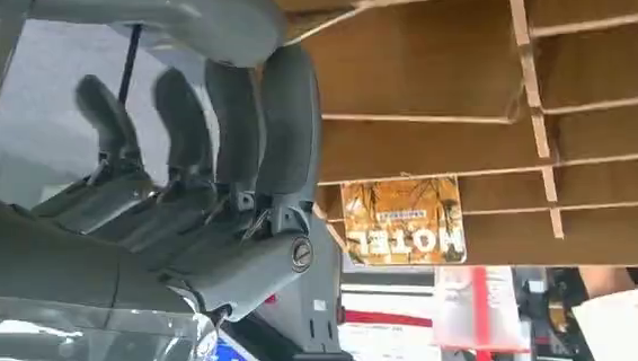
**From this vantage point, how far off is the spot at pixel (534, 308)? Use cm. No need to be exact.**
Somewhere near 215 cm.

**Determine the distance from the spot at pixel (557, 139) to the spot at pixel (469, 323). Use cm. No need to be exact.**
They're about 32 cm apart.

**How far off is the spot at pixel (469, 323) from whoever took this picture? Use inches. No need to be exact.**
Approximately 19 in.

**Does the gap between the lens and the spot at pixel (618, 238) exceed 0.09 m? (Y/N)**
Y

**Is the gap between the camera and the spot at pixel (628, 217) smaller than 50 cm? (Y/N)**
Y

